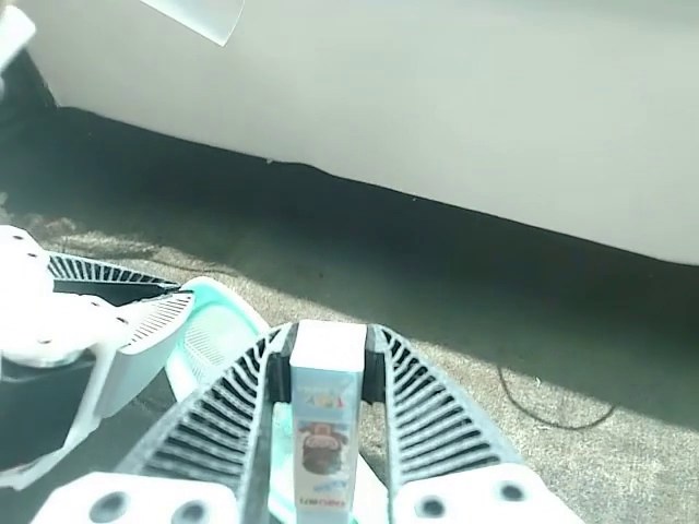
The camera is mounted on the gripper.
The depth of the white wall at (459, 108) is 44cm.
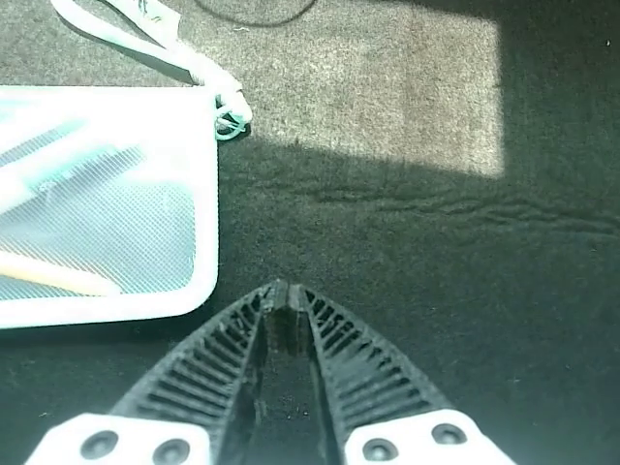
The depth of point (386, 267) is 27cm.
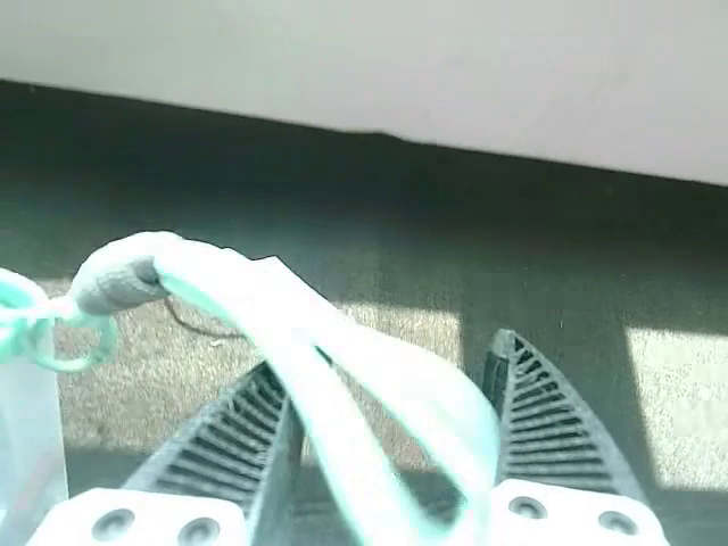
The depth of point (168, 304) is 36cm.
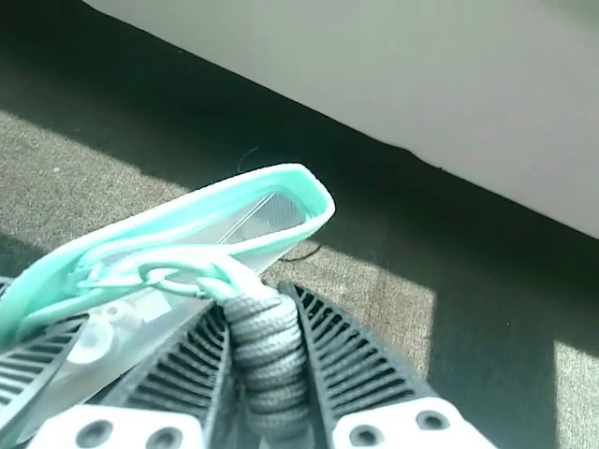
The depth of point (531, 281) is 47cm.
